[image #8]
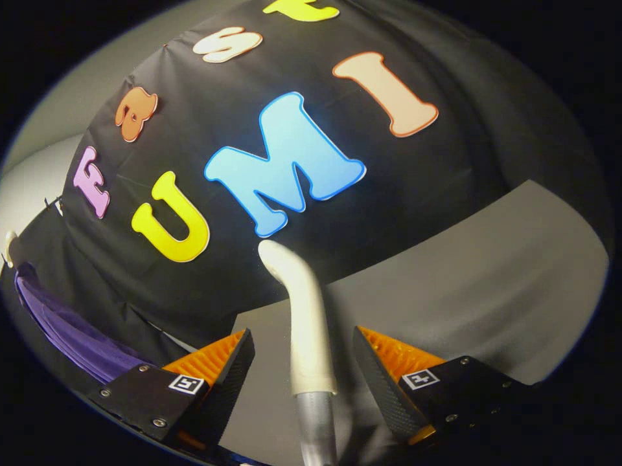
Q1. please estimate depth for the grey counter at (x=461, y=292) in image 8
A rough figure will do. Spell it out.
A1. Fifteen centimetres.

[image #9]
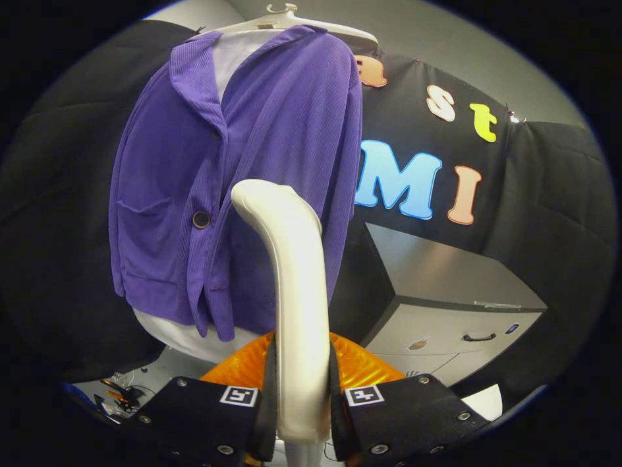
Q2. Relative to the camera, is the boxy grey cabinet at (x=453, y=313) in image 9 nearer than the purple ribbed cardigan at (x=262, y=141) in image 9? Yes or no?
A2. No.

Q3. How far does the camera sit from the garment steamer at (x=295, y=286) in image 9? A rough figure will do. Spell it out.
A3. Twelve centimetres.

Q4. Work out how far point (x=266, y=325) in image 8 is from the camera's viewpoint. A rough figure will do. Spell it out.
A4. Twenty-eight centimetres.

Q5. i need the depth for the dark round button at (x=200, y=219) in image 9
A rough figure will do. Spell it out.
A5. Twenty-two centimetres.

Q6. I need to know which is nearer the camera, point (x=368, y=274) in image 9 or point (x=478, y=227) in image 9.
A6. Point (x=368, y=274) in image 9.

